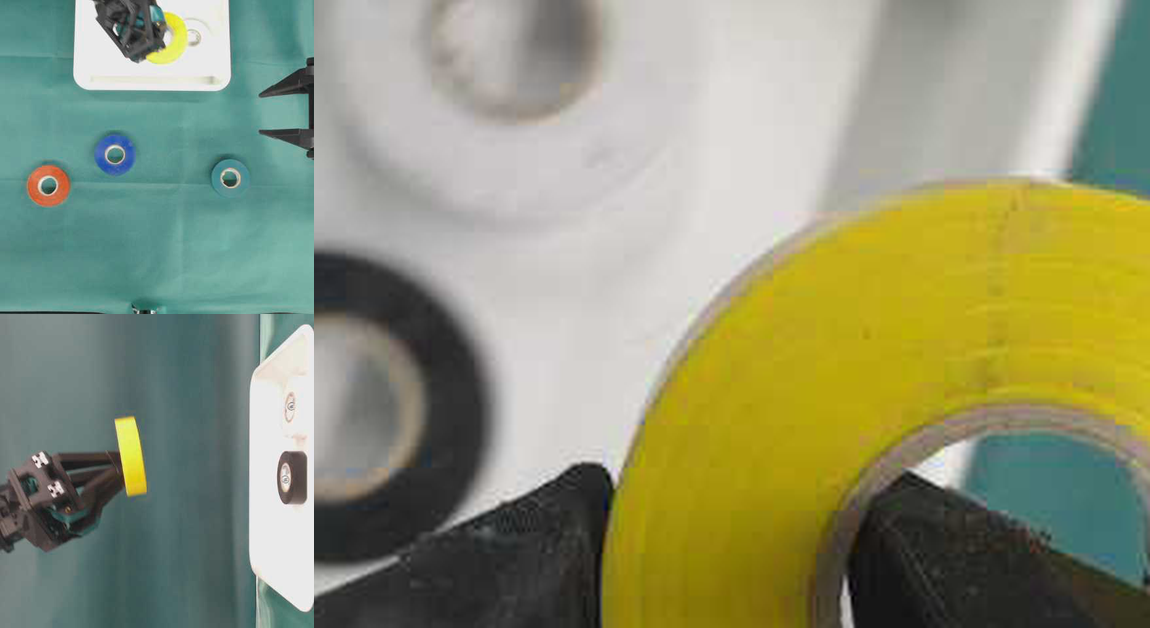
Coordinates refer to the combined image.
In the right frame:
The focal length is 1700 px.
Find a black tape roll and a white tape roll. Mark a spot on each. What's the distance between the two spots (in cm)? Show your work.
Black tape roll: at (326, 405), depth ≈ 35.2 cm
White tape roll: at (507, 36), depth ≈ 35.4 cm
Gap across the image ≈ 8.5 cm
Depth gap = 35.4 − 35.2 = 0.2 cm
Distance = √(gap across the image² + depth gap²) = √(8.5² + 0.2²) = 8.5 cm
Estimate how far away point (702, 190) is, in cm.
37.2
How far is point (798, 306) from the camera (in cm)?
14.5
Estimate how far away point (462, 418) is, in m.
0.35
